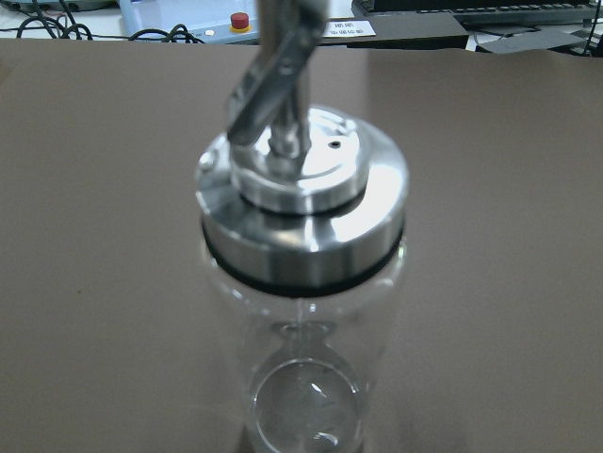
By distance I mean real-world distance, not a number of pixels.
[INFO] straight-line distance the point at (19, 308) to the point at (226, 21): 591 millimetres
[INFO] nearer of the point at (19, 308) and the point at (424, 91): the point at (19, 308)
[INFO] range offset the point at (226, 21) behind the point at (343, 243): 618 millimetres
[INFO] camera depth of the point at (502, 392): 233 millimetres
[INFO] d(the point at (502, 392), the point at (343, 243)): 190 millimetres
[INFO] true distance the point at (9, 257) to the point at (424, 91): 385 millimetres
